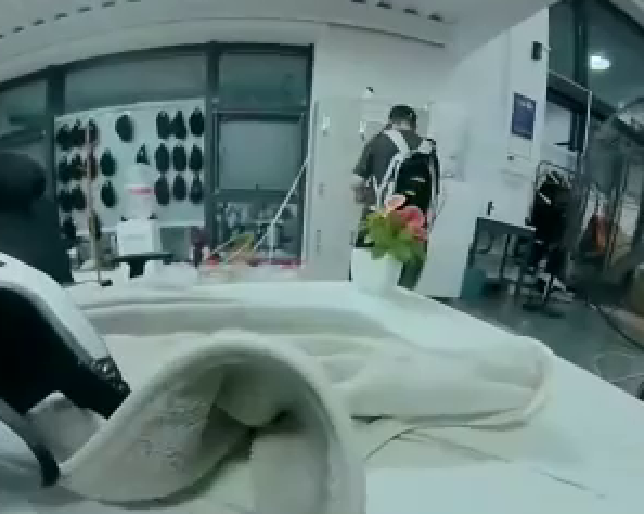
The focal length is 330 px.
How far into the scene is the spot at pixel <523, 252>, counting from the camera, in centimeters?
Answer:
328.2 cm
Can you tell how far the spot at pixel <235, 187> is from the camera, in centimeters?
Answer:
330.9 cm
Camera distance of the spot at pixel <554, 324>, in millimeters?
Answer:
2463 mm
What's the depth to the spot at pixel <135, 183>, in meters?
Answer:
2.673 m
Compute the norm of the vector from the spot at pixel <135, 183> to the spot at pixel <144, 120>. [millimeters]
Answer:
890 mm
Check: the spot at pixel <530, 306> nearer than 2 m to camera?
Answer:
no
